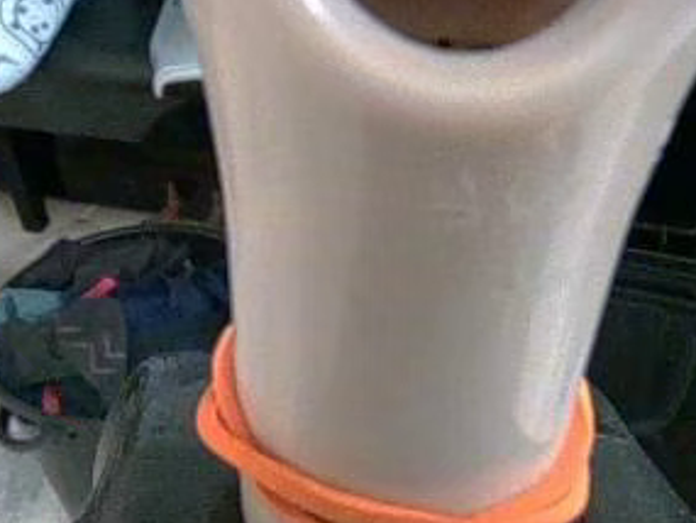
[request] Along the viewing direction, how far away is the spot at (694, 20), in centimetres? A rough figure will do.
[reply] 7 centimetres.
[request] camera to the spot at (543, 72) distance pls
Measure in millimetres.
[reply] 70 millimetres.
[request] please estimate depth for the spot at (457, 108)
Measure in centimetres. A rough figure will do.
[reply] 7 centimetres.
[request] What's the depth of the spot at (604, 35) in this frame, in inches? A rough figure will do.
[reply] 3 inches.
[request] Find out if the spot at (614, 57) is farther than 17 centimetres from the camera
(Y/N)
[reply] N.
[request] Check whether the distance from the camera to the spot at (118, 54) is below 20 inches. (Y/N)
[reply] N.
